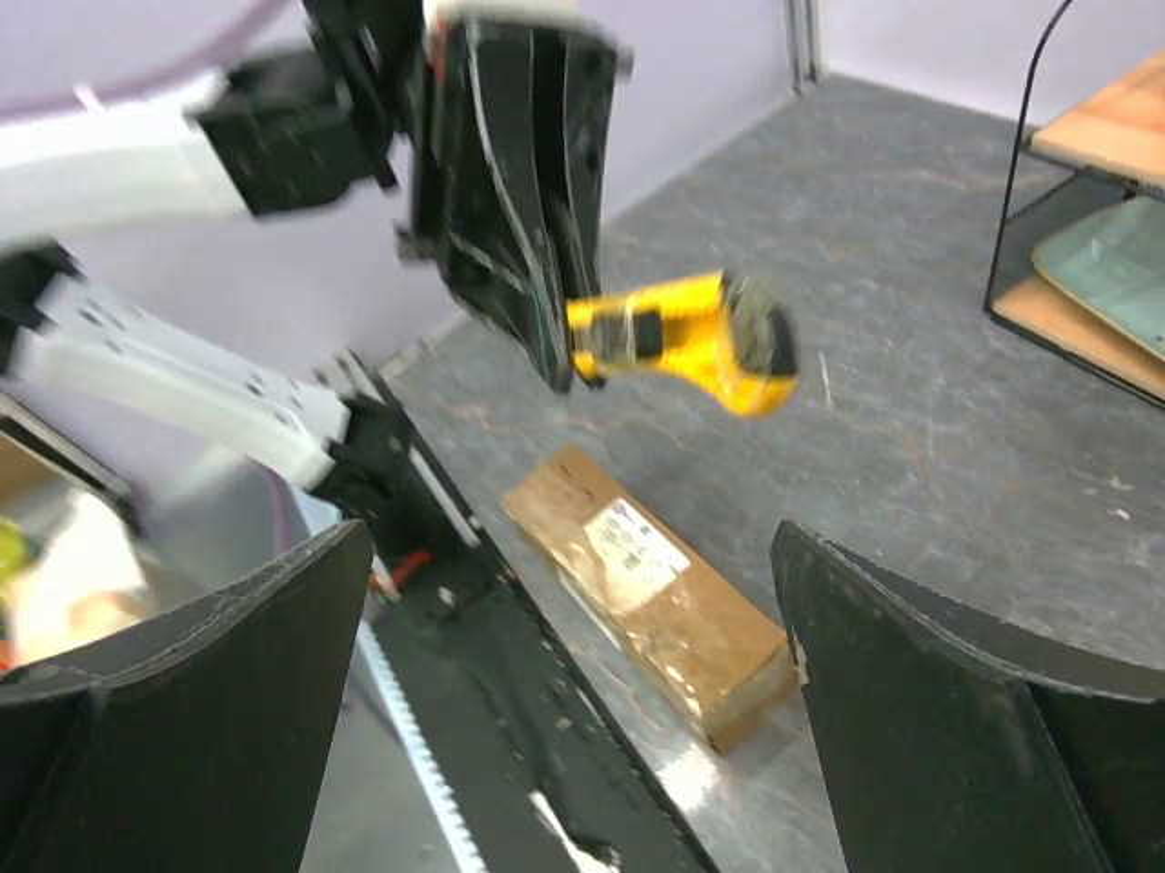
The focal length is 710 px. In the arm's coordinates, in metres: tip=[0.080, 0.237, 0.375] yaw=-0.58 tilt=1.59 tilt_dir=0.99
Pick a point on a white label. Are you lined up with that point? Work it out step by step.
White label: at (641, 559)
Going straight down, the gripper lands at: (779, 867)
Offset right in the picture: about -0.051 m
Offset up in the picture: about 0.172 m
Picture right, in the arm's axes = (cos(yaw), sin(yaw)) = (cos(-0.58), sin(-0.58)) = (0.836, -0.548)
Picture up, in the arm's axes = (-sin(yaw), cos(yaw)) = (0.548, 0.836)
Move = offset right * picture right + offset up * picture up = -0.051 * (0.836, -0.548) + 0.172 * (0.548, 0.836) = (0.052, 0.172) m
Goal = tip + move = (0.080, 0.237) + (0.052, 0.172) = (0.132, 0.409) m
Distance to move = sqrt(0.052^2 + 0.172^2) = 0.180 m
Lined up (within 0.02 m)? 0.180 >= 0.02, so no
